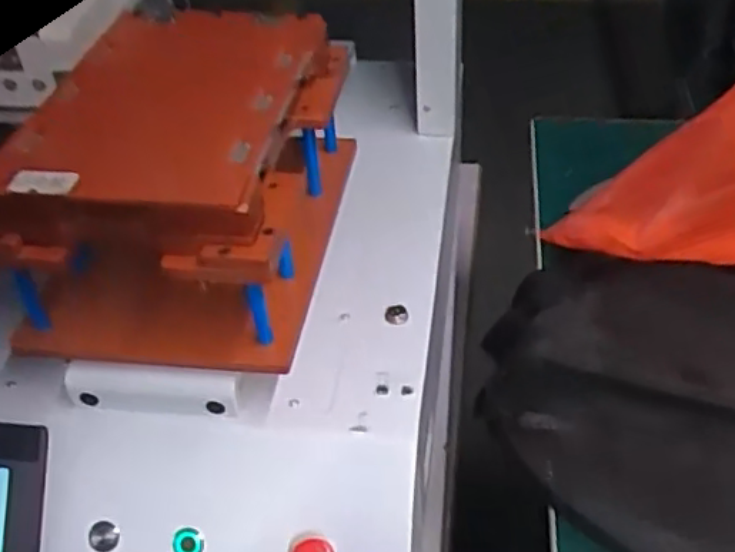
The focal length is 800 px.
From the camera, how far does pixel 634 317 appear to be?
503 mm

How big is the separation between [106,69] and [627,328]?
1.423ft

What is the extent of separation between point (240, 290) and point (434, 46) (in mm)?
477

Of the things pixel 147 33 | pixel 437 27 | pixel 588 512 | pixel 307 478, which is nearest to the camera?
pixel 588 512

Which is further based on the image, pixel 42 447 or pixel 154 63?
pixel 154 63

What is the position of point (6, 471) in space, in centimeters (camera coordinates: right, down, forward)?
(-24.8, 13.5, 56.3)

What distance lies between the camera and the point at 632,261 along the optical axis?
21.81 inches

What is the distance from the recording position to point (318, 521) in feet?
1.740

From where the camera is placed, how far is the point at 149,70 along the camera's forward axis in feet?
2.057

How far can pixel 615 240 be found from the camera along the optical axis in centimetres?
54.6

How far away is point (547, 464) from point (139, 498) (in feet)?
0.915

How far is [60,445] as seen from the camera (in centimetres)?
56.2

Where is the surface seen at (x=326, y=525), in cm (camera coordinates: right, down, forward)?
(-2.7, 16.6, 53.0)

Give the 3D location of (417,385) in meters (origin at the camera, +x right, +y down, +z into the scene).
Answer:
(0.035, 0.077, 0.559)

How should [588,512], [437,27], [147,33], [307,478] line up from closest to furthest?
[588,512], [307,478], [147,33], [437,27]

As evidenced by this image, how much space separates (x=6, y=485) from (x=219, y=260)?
9.73 inches

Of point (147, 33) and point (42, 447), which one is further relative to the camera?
point (147, 33)

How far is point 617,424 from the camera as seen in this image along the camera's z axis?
0.487m

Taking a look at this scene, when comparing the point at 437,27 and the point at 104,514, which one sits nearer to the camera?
the point at 104,514

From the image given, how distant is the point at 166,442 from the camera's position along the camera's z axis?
554 mm

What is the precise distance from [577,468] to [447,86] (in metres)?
0.603

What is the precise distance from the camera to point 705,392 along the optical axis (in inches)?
19.10
